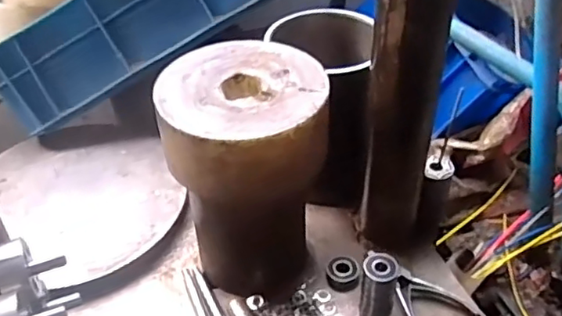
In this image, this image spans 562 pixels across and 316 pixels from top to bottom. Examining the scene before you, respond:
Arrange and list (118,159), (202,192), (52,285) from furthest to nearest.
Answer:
(118,159) > (52,285) > (202,192)

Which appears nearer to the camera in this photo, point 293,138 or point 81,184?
point 293,138

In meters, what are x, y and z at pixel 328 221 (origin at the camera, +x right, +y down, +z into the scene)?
(0.054, 0.073, 0.679)

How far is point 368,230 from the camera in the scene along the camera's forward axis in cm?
65.0

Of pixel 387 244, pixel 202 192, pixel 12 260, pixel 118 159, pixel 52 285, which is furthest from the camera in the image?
pixel 118 159

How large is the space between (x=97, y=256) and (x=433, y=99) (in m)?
0.374

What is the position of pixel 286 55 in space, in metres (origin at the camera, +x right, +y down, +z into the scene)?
(0.005, -0.092, 0.538)

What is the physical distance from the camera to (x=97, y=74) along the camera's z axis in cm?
74.1

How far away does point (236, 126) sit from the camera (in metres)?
0.466

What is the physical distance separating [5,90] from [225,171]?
1.315 feet

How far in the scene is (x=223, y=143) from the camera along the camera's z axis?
1.494 feet

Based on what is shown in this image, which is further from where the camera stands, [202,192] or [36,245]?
[36,245]

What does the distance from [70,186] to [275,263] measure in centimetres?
26.9

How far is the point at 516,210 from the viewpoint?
0.801 meters

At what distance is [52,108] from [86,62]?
0.237 ft

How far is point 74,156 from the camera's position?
745 millimetres

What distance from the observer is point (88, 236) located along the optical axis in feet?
2.098

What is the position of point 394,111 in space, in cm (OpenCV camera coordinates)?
(10.3, -4.2, 54.0)

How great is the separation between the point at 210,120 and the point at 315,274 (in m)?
0.236

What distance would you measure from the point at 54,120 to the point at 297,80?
388mm

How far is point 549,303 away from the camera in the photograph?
2.252 feet

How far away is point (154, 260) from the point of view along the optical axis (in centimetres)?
63.6

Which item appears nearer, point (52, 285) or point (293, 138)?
point (293, 138)
